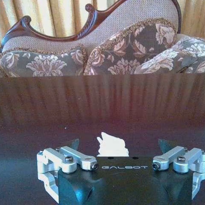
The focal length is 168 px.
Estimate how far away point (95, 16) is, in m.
1.461
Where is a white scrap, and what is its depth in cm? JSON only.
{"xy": [111, 144], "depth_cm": 25.1}
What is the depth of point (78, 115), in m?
0.314
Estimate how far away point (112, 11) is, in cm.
143.5
